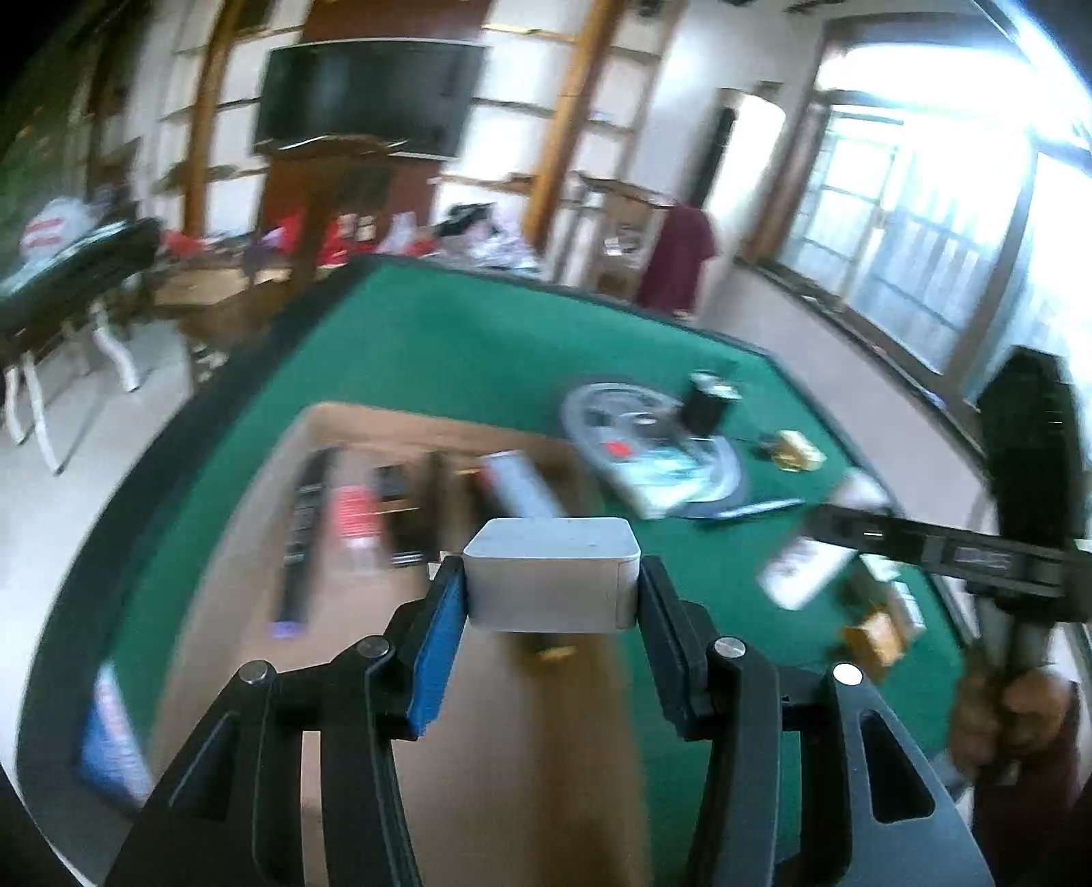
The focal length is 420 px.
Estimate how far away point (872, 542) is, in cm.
14.4
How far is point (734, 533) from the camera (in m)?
0.336
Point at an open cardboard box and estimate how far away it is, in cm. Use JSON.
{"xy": [353, 620], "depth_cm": 19.5}
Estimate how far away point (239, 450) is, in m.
0.255
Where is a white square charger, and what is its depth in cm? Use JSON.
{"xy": [551, 574], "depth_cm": 10.8}
